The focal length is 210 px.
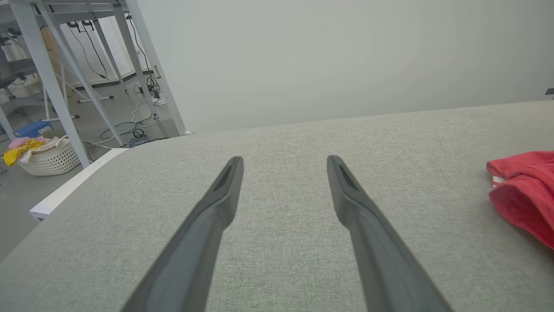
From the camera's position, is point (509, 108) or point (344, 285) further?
point (509, 108)

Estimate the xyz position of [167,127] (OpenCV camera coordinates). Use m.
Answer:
(-0.713, -0.140, 1.366)

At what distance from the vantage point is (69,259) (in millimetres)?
213

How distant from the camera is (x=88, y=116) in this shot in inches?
68.60

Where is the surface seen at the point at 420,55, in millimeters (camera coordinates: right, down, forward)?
(380, -247, 543)

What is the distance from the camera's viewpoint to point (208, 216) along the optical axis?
7.1 centimetres

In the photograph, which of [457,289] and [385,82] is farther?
[385,82]

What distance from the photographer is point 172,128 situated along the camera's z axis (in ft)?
4.42

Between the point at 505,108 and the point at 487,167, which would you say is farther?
the point at 505,108

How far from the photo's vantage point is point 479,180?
0.22 m

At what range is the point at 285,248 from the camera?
0.19 metres

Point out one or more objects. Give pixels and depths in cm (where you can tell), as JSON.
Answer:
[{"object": "garment", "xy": [525, 195]}, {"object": "white basket", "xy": [47, 158], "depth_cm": 94.3}]

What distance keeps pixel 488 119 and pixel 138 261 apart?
1.741 ft

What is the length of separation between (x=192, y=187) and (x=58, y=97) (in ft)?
3.07

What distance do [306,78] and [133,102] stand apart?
1.89 meters

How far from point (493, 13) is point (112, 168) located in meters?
0.91

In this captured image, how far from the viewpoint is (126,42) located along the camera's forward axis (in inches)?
47.25

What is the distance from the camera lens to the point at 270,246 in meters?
0.20
